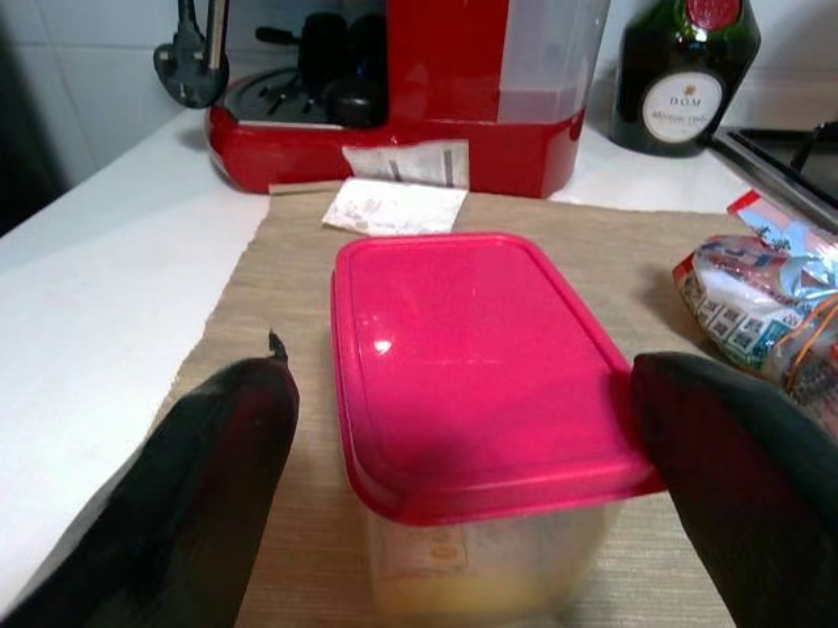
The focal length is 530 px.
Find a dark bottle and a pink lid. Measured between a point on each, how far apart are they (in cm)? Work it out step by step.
Dark bottle: at (688, 55), depth ≈ 39.1 cm
Pink lid: at (485, 406), depth ≈ 10.6 cm
Offset in the image plane ≈ 28.5 cm
Depth offset = 39.1 − 10.6 = 28.5 cm
Total distance = √(offset in the image plane² + depth offset²) = √(28.5² + 28.5²) = 40.3 cm
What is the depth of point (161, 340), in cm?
21.5
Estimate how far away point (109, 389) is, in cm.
19.3
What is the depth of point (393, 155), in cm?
32.2
